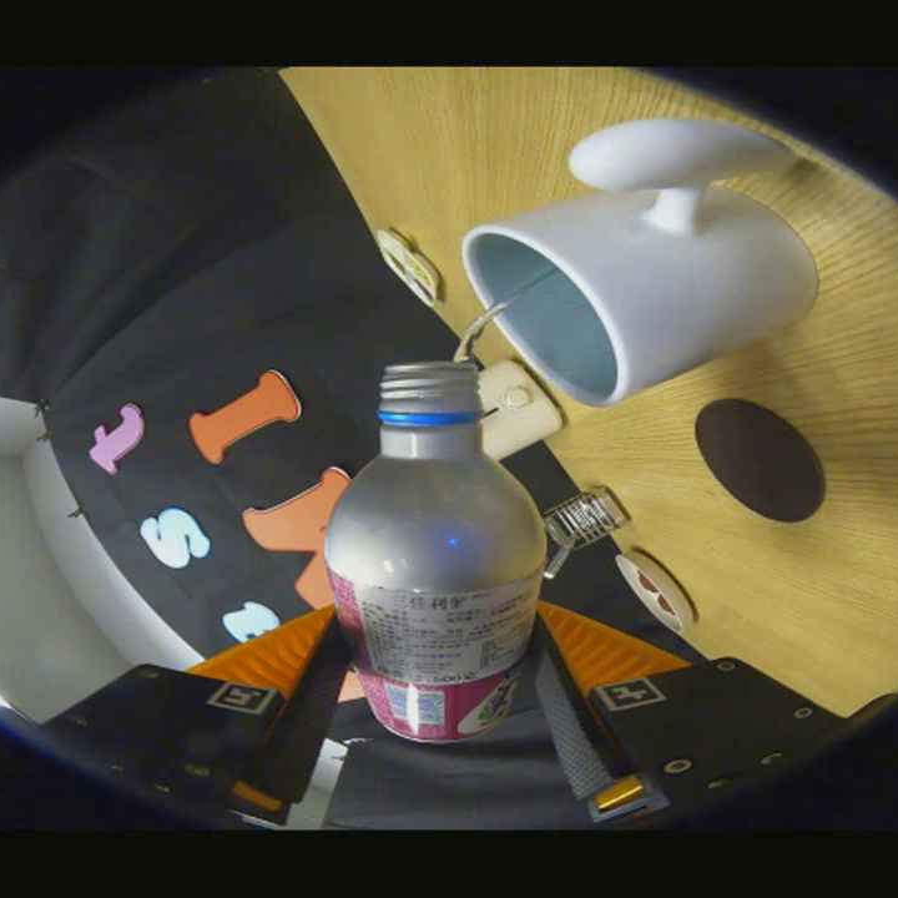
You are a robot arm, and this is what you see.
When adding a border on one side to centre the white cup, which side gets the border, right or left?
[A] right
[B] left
A
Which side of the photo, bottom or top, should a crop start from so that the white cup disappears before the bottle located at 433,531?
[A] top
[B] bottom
A
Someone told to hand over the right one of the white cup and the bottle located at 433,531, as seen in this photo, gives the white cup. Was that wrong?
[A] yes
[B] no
B
